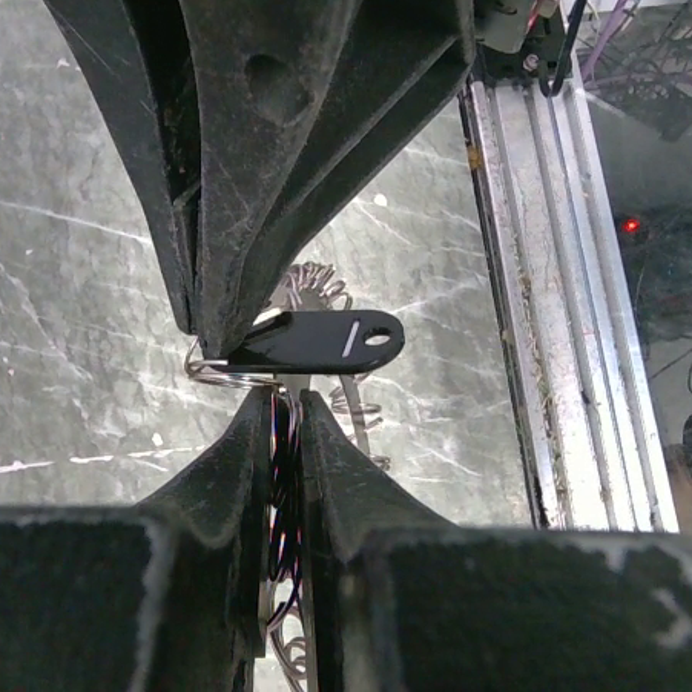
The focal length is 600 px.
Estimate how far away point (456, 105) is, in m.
0.478
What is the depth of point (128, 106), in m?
0.085
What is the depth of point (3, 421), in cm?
43.5
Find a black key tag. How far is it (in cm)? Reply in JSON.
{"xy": [319, 344], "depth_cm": 13.4}
